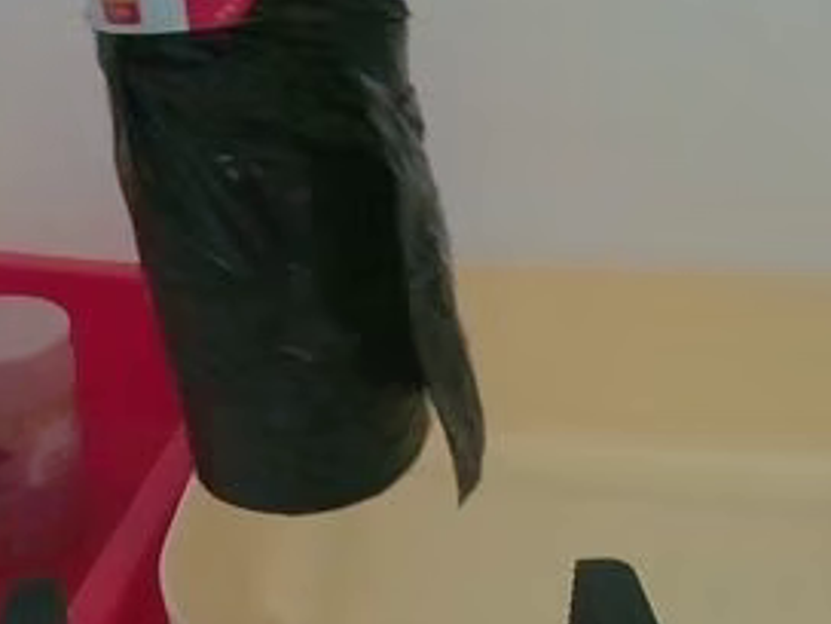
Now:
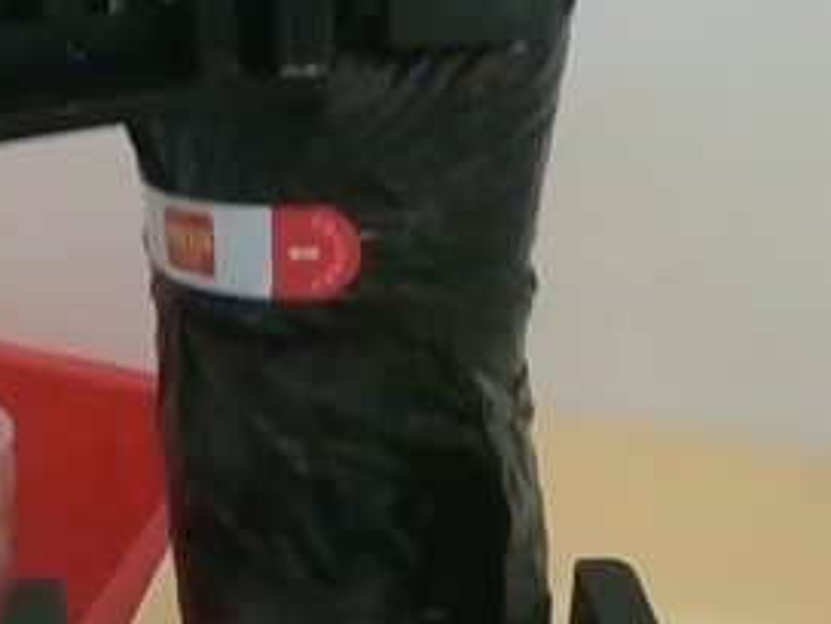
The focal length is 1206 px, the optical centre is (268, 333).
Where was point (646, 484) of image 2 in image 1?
[668, 324]
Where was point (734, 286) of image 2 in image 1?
[738, 128]
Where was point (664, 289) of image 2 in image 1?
[671, 139]
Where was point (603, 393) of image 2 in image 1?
[622, 247]
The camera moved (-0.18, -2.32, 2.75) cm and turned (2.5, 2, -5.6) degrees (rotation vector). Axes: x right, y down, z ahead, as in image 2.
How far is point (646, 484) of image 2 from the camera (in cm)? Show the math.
Same point in image 1: (668, 324)
Lens distortion: small
With the camera's turn undone = (668, 324) rotated by (-2.5, -2, 5.6) degrees = (619, 413)
Parallax in y = 413 − 484 = -71 px
Pixels from centre = 413 − 333 = 80 px
Depth = (focal length × move down − pixels from centre × move ahead) ÷ parallax = (1206 × (-2.32) − 80 × 2.75) ÷ (-71) = (-2797.92 − 220) ÷ (-71) = -3017.92 ÷ (-71) = 42.5 cm
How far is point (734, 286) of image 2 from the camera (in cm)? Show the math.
Same point in image 1: (738, 128)
Lens distortion: small
With the camera's turn undone = (738, 128) rotated by (-2.5, -2, 5.6) degrees = (703, 228)
Parallax in y = 228 − 286 = -58 px
Pixels from centre = 228 − 333 = -105 px
Depth = (focal length × move down − pixels from centre × move ahead) ÷ parallax = (1206 × (-2.32) − (-105) × 2.75) ÷ (-58) = (-2797.92 − (-288.75)) ÷ (-58) = -2509.17 ÷ (-58) = 43.3 cm
